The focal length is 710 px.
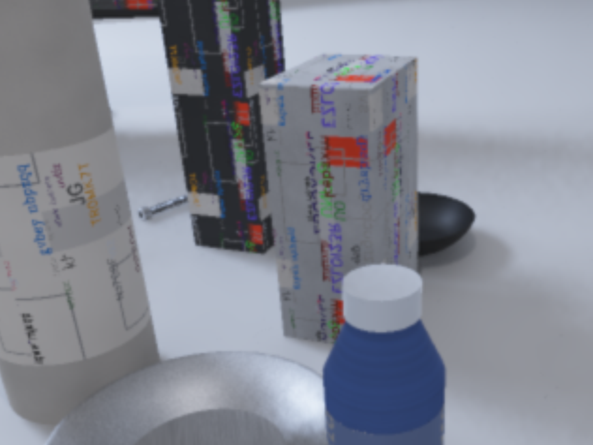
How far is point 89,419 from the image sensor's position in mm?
385

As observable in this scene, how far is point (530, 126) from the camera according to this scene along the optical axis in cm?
92.4

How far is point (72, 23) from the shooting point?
35.7cm

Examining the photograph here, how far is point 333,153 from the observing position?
16.27 inches

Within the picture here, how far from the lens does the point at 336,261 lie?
44.0 cm

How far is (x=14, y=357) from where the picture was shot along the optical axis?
1.312ft

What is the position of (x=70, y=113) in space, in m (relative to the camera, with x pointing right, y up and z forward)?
(-0.106, 0.051, 0.362)

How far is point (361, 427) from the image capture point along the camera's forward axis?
261 mm

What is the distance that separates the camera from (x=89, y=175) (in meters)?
0.376

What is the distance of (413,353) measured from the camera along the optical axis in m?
0.258

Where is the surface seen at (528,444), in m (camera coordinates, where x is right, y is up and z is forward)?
(0.123, -0.118, 0.356)
